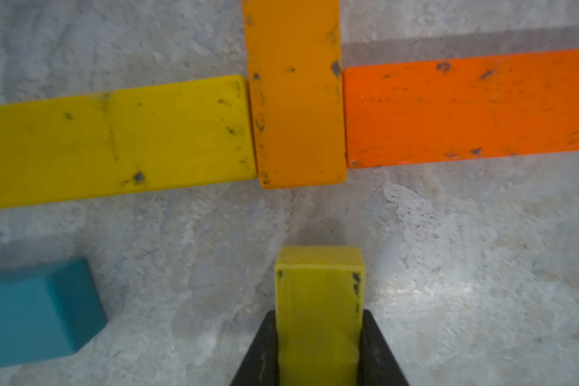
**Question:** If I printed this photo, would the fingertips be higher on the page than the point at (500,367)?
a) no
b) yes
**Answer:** b)

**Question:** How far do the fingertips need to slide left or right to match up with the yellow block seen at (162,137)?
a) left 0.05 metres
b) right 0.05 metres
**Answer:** a)

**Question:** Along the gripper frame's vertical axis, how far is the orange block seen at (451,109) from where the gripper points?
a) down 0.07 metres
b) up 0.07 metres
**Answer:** b)

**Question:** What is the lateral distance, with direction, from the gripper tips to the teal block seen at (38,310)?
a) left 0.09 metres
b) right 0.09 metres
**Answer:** a)

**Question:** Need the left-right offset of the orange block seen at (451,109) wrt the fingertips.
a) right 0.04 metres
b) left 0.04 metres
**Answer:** a)

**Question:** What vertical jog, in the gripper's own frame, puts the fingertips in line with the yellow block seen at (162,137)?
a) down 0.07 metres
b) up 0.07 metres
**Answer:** b)

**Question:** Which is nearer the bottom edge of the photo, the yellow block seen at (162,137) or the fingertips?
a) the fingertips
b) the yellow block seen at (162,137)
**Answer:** a)

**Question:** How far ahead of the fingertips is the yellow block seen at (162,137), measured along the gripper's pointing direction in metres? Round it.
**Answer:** 0.01 metres

